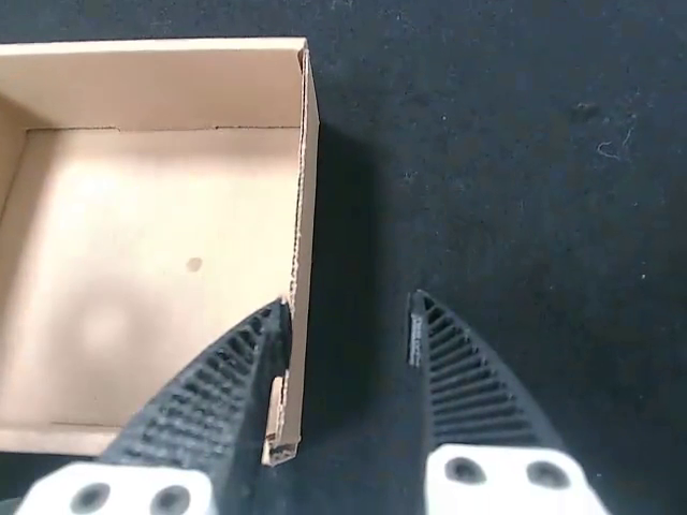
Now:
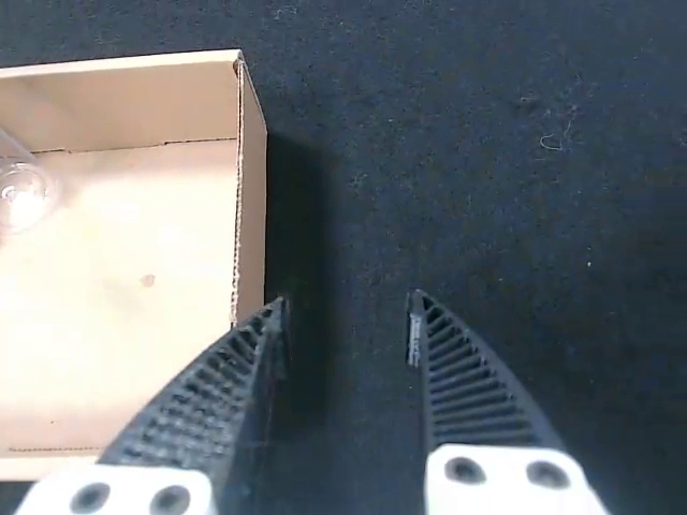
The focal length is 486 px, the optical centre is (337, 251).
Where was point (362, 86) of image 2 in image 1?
[416, 83]
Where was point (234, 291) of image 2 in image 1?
[293, 280]
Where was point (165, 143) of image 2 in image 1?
[216, 127]
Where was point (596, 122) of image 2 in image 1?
[655, 134]
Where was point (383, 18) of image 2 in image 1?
[441, 15]
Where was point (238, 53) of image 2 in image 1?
[304, 41]
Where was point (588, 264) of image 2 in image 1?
[642, 277]
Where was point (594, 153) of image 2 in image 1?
[652, 166]
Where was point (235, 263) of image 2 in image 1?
[295, 252]
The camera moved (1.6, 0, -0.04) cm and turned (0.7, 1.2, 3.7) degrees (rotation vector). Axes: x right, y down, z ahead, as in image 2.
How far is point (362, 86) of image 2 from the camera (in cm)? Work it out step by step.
In image 1: (416, 83)
Lens distortion: small
With the camera's turn undone = (416, 83) rotated by (-0.7, -1.2, -3.7) degrees = (395, 86)
Parallax in x = 395 - 362 = 33 px
Pixels from centre = 395 - 337 = 58 px
Depth = (focal length · move right - pixels from centre · move ahead) / parallax = (486 · 1.6 - 58 · (-0.04)) / 33 = (777.6 - (-2.32)) / 33 = 779.92 / 33 = 23.6 cm
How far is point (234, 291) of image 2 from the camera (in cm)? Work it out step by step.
In image 1: (293, 280)
Lens distortion: small
With the camera's turn undone = (293, 280) rotated by (-0.7, -1.2, -3.7) degrees = (285, 289)
Parallax in x = 285 - 234 = 51 px
Pixels from centre = 285 - 337 = -52 px
Depth = (focal length · move right - pixels from centre · move ahead) / parallax = (486 · 1.6 - (-52) · (-0.04)) / 51 = (777.6 - 2.08) / 51 = 775.52 / 51 = 15.2 cm
